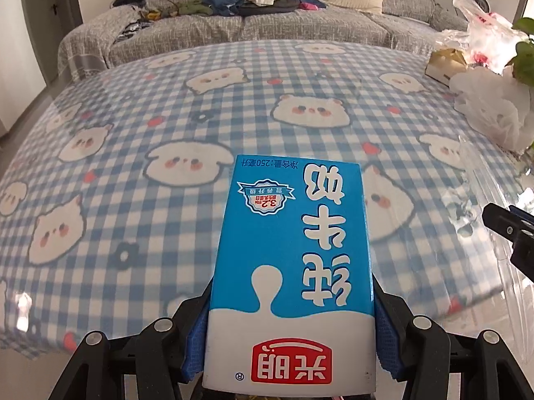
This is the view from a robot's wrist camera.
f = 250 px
**Question:** To get to the blue-and-white box at (292,327) in this view, which way must the blue checked cloth at (134,238) slide, left or right?
**Answer:** Right.

**Question:** Direction in the image for moving the blue checked cloth at (134,238) to the blue-and-white box at (292,327)? Answer up or down.
**Answer:** Down.

**Question:** In terms of width, is the blue-and-white box at (292,327) larger than 3 cm? True or false?
**Answer:** True.

**Question:** Would getting the blue checked cloth at (134,238) to the blue-and-white box at (292,327) involve moving it closer to the camera or farther from the camera?
**Answer:** Closer.

